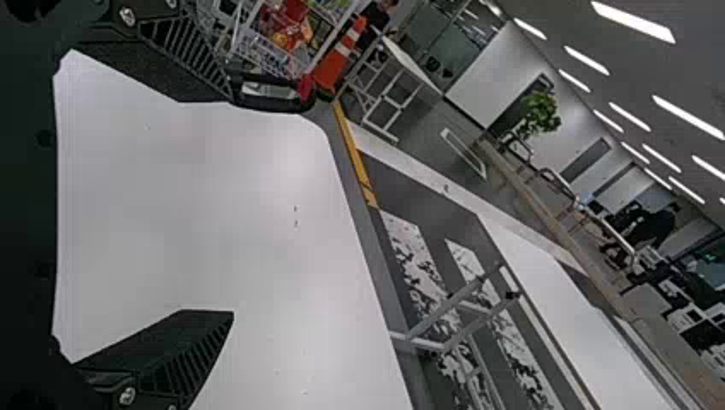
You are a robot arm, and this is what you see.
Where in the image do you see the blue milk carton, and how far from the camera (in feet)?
no blue milk carton in view
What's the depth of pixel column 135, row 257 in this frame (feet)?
1.3
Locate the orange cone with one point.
column 339, row 58
